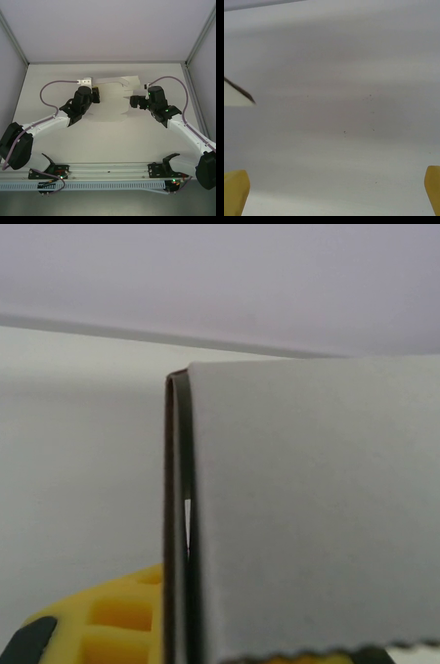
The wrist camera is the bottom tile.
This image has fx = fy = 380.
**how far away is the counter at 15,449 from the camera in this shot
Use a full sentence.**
The counter at 15,449 lies at roughly 31.7 cm from the camera.

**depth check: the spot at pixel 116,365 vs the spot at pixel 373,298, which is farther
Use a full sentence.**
For the spot at pixel 116,365 versus the spot at pixel 373,298, the deeper object is the spot at pixel 373,298.

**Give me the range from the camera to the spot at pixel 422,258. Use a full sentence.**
Measured from the camera, the spot at pixel 422,258 is 51.0 cm away.

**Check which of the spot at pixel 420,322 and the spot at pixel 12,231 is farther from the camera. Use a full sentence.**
Of the spot at pixel 420,322 and the spot at pixel 12,231, the one with the larger depth is the spot at pixel 420,322.

